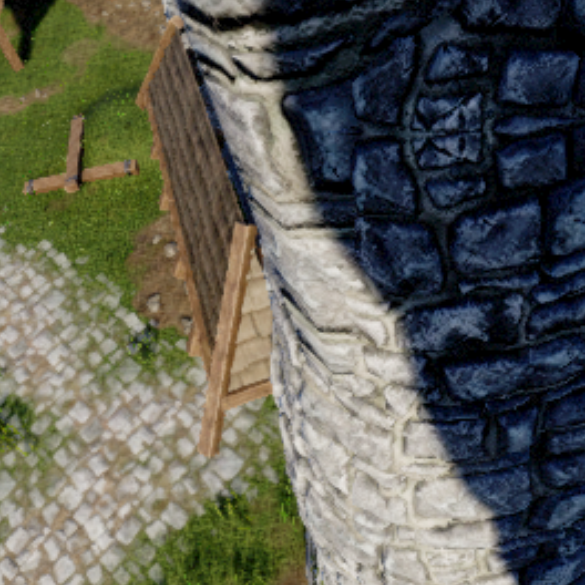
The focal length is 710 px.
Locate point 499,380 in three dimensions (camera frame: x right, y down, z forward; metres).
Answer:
(1.05, 0.42, 3.84)

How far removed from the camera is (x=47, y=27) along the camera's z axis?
21.7m

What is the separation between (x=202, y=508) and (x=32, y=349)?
5060 mm

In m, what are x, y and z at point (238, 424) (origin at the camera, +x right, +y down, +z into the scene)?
(-0.93, 2.06, 11.88)

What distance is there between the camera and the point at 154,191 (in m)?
16.0

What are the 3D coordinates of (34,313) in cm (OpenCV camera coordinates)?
(-533, 37, 1440)

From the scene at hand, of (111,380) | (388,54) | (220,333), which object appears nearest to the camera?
(388,54)

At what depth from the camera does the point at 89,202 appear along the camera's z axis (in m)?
16.2

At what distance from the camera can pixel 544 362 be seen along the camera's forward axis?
3770mm

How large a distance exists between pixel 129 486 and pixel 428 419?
846 cm

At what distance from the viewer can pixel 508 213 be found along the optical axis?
309 cm

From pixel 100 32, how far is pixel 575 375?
2030cm

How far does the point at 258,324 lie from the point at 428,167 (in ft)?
12.9

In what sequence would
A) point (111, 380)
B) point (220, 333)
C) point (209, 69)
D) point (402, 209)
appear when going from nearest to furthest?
point (209, 69), point (402, 209), point (220, 333), point (111, 380)

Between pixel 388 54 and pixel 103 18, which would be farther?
pixel 103 18

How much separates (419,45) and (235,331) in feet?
14.2

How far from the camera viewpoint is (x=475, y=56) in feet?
8.53

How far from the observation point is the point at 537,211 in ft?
10.2

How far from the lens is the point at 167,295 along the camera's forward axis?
1393cm

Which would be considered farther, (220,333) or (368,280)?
(220,333)

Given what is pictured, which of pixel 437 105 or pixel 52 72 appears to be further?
pixel 52 72

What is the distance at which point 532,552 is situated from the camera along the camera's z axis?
522 centimetres

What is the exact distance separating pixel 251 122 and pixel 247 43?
374 mm
